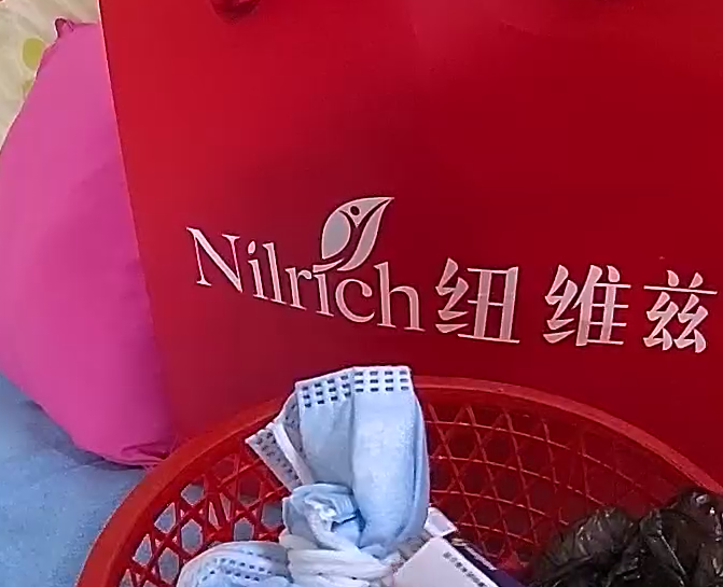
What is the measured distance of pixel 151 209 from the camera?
333mm

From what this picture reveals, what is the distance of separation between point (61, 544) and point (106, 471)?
0.08m

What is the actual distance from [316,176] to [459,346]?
0.09 metres

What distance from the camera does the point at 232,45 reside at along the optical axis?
0.850 ft

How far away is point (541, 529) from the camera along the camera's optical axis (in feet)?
0.91

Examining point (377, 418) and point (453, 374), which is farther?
point (453, 374)

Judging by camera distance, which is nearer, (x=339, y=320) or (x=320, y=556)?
(x=320, y=556)

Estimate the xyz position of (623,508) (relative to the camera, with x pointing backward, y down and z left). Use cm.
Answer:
(-23.0, 7.7, -10.2)

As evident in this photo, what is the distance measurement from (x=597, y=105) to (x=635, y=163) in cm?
2.7

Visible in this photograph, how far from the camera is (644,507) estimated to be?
24.3 centimetres

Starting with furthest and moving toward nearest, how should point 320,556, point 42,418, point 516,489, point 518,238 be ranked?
point 42,418, point 516,489, point 518,238, point 320,556

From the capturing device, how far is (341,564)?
117mm

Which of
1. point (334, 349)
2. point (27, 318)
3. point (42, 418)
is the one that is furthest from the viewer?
point (42, 418)

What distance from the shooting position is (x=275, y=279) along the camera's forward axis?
307 millimetres

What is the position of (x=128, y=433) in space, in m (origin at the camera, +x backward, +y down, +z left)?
(-0.428, 0.093, 0.160)

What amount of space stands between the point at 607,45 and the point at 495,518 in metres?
0.21

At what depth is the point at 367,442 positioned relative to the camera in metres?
0.13

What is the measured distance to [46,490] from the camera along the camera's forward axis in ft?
1.37

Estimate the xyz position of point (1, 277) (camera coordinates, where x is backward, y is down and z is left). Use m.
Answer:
(-0.483, -0.026, 0.288)

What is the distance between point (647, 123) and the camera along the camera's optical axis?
0.23 meters

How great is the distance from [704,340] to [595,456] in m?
0.07

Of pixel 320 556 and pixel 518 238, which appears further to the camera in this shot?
pixel 518 238

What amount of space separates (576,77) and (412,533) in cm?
17.6
